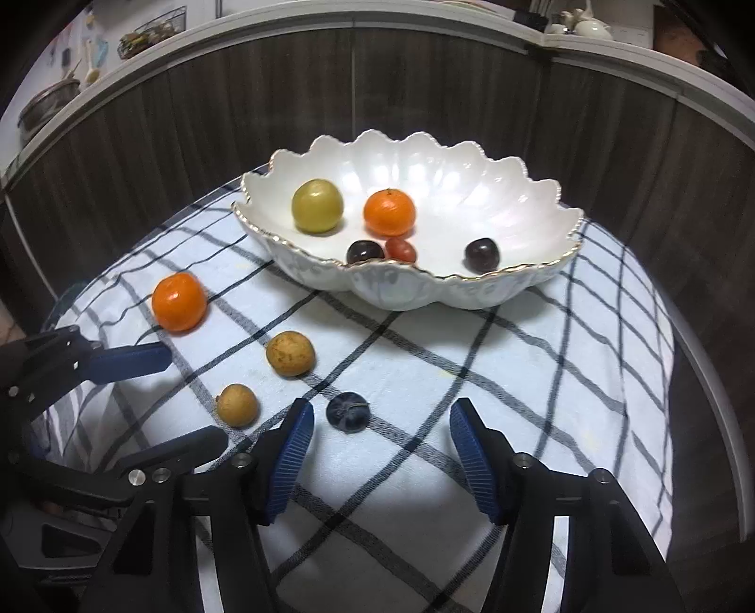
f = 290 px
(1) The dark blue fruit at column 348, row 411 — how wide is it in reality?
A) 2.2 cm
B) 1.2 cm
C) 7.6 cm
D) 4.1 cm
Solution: A) 2.2 cm
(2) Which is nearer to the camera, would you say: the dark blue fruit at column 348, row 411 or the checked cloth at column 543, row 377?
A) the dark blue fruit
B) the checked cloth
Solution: A) the dark blue fruit
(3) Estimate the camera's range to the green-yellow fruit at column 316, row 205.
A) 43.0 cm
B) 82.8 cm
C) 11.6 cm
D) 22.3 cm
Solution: D) 22.3 cm
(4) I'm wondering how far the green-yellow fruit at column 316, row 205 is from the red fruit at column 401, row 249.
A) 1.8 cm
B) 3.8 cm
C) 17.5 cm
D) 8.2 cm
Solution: D) 8.2 cm
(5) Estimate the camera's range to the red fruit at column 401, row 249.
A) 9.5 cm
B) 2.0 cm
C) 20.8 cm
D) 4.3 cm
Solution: C) 20.8 cm
